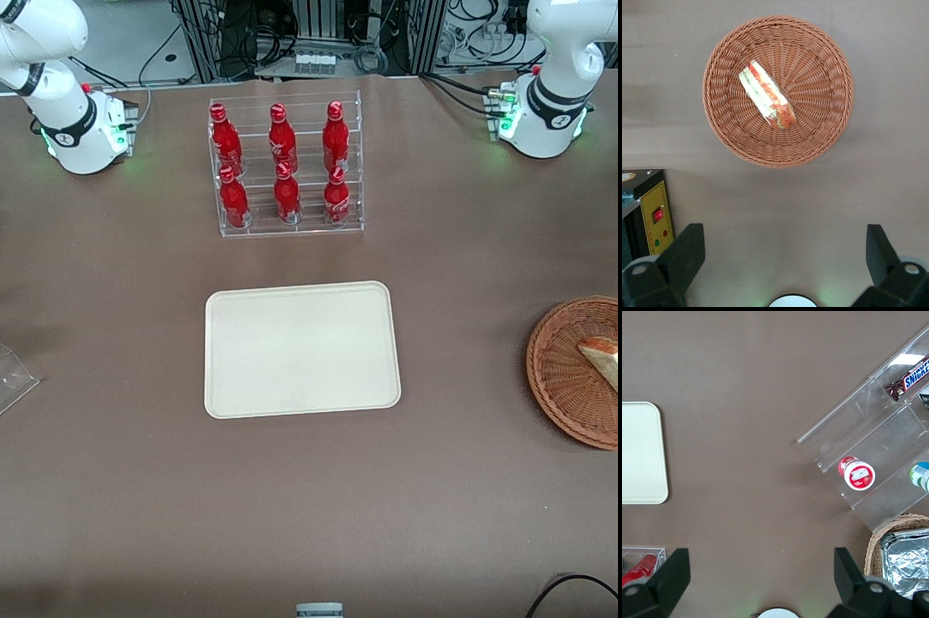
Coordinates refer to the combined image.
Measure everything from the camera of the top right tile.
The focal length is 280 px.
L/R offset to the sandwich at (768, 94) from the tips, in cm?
5.6 centimeters to the left, roughly.
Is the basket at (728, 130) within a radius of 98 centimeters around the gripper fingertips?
yes
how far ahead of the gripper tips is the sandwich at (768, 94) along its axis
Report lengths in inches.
About 13.2 inches along the axis.
